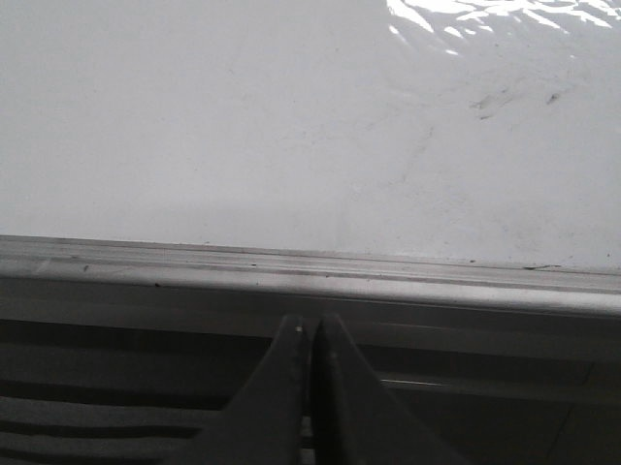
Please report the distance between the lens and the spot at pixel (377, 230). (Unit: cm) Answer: It's about 20.5 cm away.
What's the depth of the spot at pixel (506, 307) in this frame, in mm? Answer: The spot at pixel (506, 307) sits about 196 mm away.
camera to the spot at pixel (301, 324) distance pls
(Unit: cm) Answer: It's about 10.4 cm away.
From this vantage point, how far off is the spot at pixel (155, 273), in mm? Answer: Approximately 203 mm.
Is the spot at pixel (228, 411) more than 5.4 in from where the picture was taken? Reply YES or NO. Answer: NO
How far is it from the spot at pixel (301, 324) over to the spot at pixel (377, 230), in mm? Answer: I'd say 106 mm.
